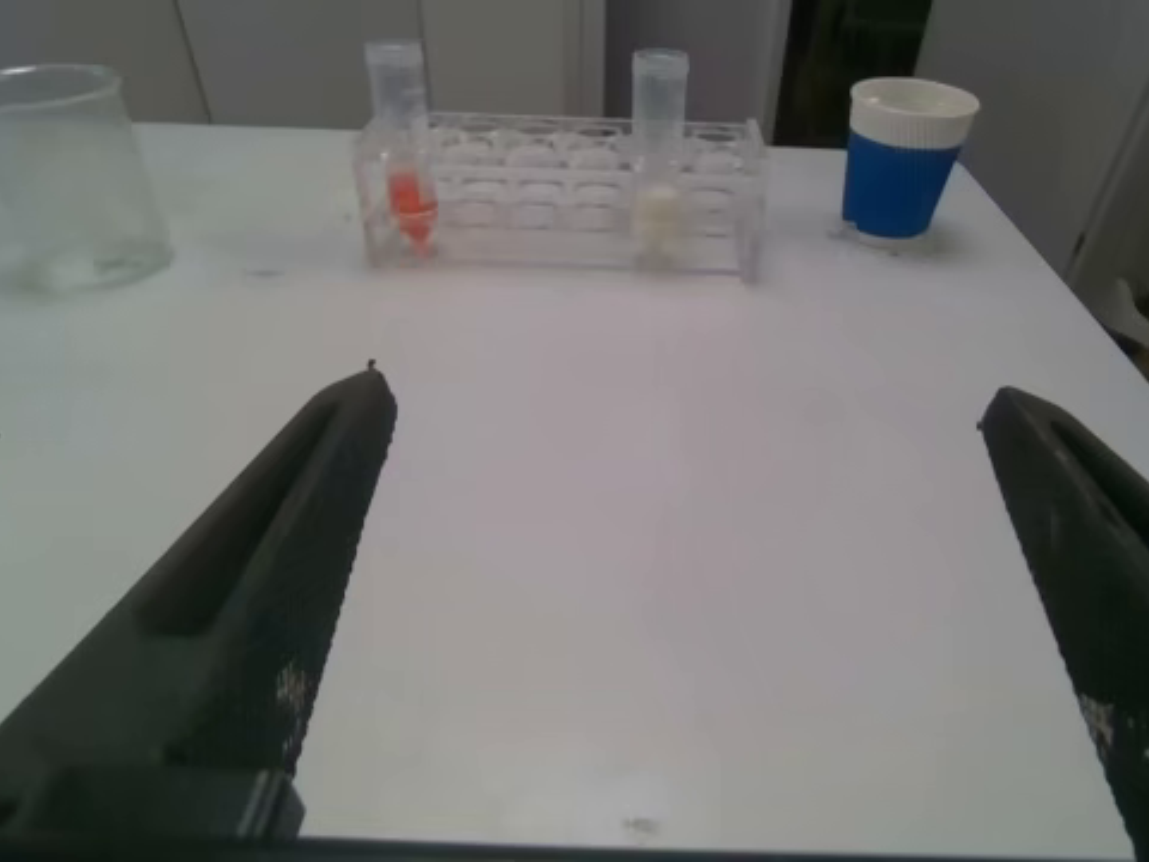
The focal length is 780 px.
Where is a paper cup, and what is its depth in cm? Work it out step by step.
Location: (913, 116)
Edges: (904, 237), (915, 79)
Apparent span = √((915 - 904)² + (237 - 79)²) = 158 px
Real span ≈ 10.1 cm
Distance from the camera = focal length · real span / apparent span = 780 · 10.1 / 158 = 49.9 cm
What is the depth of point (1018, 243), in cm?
52.7
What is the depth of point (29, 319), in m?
0.422
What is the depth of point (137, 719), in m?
0.066
